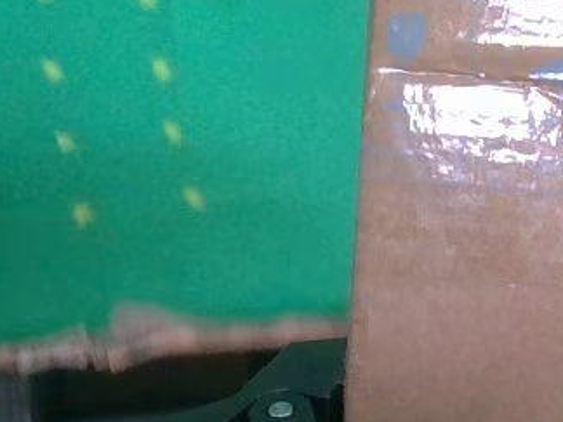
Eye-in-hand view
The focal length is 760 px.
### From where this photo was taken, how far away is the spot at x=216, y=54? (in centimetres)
Roughly 60.7 centimetres.

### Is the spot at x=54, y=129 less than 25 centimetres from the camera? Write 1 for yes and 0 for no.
0

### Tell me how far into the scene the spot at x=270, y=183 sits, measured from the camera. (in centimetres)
Roughly 59.7 centimetres.

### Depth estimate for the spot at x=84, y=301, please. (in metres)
Roughly 0.573 metres.

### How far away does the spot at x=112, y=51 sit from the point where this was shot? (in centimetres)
Roughly 59.9 centimetres.

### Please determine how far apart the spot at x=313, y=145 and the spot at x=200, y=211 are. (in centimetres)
Roughly 9.9 centimetres.

